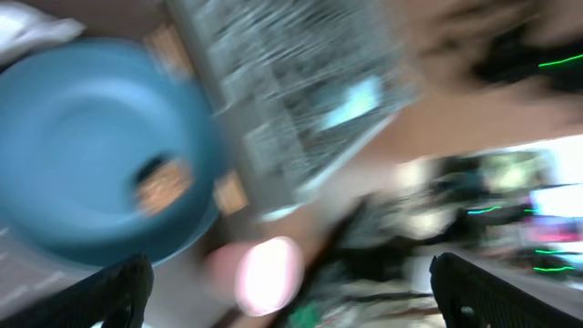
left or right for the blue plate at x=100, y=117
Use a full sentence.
Horizontally, the blue plate at x=100, y=117 is offset from the gripper to the left.
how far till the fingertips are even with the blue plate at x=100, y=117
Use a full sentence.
Along the tool axis, the blue plate at x=100, y=117 sits beyond the tool tip by 208 millimetres.
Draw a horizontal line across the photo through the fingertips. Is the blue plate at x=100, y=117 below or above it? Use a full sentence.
In the photo, the blue plate at x=100, y=117 is above the fingertips.
